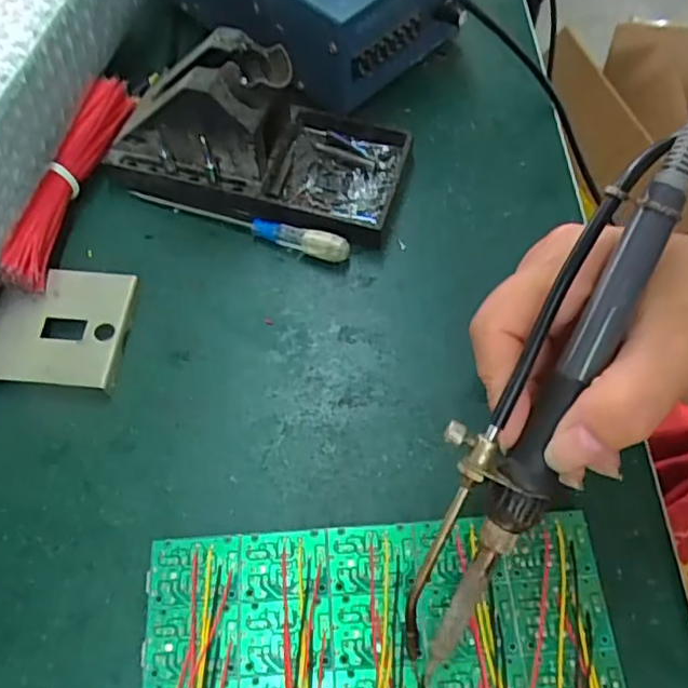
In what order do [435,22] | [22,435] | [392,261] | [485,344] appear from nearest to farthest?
1. [485,344]
2. [22,435]
3. [392,261]
4. [435,22]

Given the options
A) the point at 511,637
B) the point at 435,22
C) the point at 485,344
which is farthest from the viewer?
the point at 435,22

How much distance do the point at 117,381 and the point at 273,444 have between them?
0.081 metres

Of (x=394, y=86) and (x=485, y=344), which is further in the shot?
(x=394, y=86)

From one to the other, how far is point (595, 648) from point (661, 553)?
0.182 feet

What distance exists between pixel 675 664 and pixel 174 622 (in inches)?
7.60

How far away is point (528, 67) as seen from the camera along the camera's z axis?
0.392m

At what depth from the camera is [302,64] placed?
0.382 m

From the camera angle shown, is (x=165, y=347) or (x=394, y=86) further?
(x=394, y=86)

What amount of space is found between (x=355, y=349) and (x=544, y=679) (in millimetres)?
160

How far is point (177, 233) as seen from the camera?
35.4cm

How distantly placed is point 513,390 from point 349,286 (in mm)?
149

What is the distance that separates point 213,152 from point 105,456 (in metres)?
0.164

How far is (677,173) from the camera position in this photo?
0.641 feet

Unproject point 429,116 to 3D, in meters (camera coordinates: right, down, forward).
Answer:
(0.053, -0.141, 0.399)

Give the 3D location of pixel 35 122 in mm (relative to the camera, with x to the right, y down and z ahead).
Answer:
(-153, -109, 318)

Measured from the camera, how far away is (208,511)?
279 mm

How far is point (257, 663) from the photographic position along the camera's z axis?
9.40 inches

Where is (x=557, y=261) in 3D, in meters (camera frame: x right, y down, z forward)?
(0.069, -0.026, 0.208)

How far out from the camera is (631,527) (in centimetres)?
27.5

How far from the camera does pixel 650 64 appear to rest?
956 mm

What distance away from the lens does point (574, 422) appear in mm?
196

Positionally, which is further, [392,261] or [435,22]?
[435,22]
